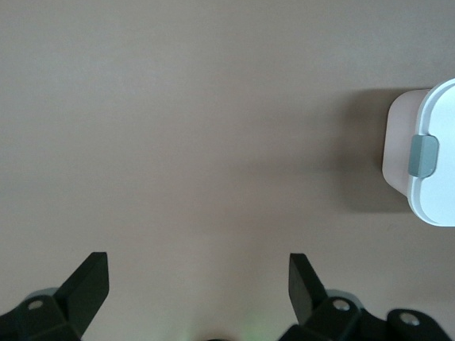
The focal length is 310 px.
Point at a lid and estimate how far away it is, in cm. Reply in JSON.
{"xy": [438, 193], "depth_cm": 48.6}
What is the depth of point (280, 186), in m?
0.637
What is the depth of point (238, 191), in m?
0.638
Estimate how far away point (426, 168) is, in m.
0.472
